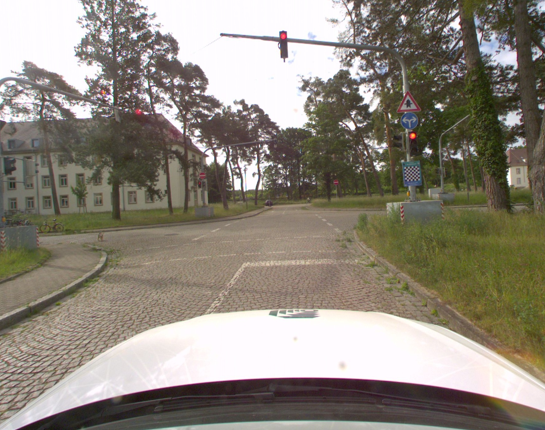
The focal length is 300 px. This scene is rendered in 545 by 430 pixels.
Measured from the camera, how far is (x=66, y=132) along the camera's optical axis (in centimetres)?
4126

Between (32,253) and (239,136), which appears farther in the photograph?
(239,136)

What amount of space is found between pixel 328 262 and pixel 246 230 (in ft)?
27.4

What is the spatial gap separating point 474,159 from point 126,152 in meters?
24.6

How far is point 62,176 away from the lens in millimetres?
54674

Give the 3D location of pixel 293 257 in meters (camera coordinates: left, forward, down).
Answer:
(-0.54, 7.56, 1.03)

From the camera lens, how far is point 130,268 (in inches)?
332

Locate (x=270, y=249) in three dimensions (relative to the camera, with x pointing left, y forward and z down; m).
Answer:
(0.03, 9.07, 1.00)

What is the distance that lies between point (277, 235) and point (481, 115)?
8760 millimetres

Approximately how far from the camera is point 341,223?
15744 millimetres

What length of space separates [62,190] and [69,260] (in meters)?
52.7

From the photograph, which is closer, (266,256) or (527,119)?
(266,256)

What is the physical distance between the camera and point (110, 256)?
37.2 ft

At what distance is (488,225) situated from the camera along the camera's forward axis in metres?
8.24

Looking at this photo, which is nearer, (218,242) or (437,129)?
(218,242)

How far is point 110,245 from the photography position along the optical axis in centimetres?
1396

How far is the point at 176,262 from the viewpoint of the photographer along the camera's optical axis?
825 centimetres

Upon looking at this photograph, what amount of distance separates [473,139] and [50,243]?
20317mm

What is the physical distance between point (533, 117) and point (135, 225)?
24.1m

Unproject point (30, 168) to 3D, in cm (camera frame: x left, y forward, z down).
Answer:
(917, 1197, -177)

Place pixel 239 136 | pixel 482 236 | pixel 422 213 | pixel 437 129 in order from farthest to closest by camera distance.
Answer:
pixel 437 129 > pixel 239 136 > pixel 422 213 > pixel 482 236

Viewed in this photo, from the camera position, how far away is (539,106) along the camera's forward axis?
31.8 feet

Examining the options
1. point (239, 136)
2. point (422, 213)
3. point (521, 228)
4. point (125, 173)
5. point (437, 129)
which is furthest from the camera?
point (437, 129)
